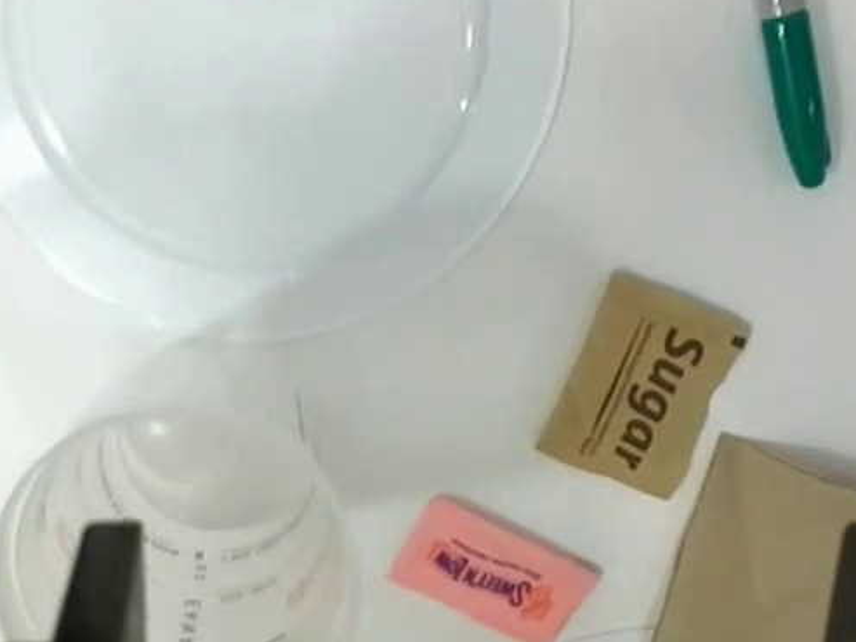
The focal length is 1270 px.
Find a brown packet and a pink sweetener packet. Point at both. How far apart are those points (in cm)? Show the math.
Brown packet: at (650, 384), depth ≈ 40.0 cm
Pink sweetener packet: at (495, 571), depth ≈ 42.5 cm
Offset across the image ≈ 7.6 cm
Depth offset = 42.5 - 40.0 = 2.5 cm
Straight-line distance = sqrt(offset across the image^2 + depth offset^2) = sqrt(7.6^2 + 2.5^2) = 8.0 cm
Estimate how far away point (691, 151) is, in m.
0.380
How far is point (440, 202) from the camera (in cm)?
38.8
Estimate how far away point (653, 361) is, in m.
0.398
